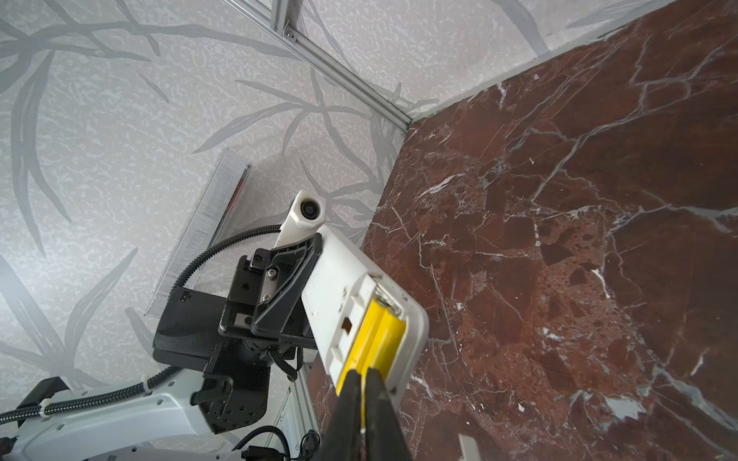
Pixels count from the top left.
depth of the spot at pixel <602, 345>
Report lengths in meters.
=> 0.216 m
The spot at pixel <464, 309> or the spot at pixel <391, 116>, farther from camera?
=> the spot at pixel <391, 116>
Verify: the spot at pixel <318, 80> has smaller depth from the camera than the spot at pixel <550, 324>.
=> no
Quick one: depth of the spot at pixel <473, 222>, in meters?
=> 0.386 m
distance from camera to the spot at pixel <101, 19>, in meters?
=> 0.515 m
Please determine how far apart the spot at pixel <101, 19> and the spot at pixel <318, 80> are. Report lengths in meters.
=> 0.436 m
